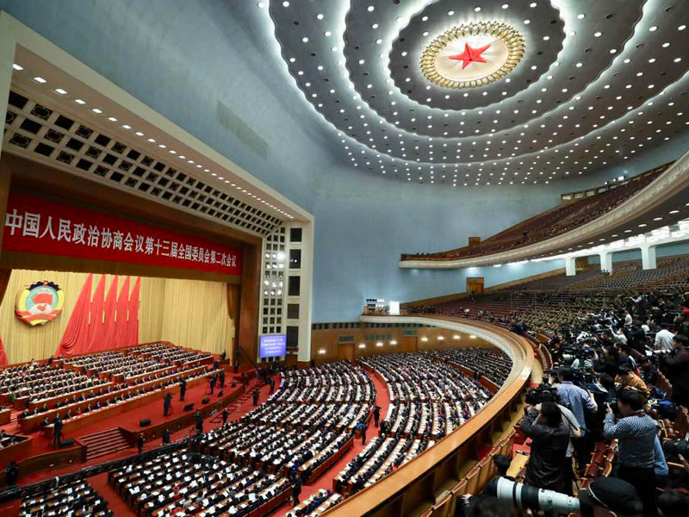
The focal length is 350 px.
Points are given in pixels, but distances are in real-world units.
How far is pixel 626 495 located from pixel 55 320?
2183 centimetres

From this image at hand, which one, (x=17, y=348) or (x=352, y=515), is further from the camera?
(x=17, y=348)

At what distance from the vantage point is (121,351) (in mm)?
19315

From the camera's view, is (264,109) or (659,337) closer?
(659,337)

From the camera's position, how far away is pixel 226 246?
17486mm

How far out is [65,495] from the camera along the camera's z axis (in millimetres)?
7359

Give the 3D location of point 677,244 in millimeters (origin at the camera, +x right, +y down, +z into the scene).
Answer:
(19573, -842, 19775)

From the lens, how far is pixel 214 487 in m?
7.42

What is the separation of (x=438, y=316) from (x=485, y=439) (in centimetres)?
1789

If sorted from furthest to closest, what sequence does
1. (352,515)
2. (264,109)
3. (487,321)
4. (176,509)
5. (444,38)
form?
(487,321), (264,109), (444,38), (176,509), (352,515)

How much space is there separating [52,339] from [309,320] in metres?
12.0

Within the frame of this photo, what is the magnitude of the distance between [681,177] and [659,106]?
32.7 feet

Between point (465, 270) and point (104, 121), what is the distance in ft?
75.6

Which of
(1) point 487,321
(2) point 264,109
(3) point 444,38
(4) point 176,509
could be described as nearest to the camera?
(4) point 176,509

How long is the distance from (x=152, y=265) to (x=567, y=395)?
13.6 meters

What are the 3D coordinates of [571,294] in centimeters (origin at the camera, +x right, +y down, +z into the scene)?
(1134, 178, 1705)

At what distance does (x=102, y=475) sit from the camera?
9022mm

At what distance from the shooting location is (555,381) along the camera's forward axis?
4052 millimetres

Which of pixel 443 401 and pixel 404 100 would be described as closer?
pixel 443 401

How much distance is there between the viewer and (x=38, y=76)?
23.6ft

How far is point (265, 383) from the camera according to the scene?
54.9ft

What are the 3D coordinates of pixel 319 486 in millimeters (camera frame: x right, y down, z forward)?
(-531, 4917, 7650)

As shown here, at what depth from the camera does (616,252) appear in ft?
72.5
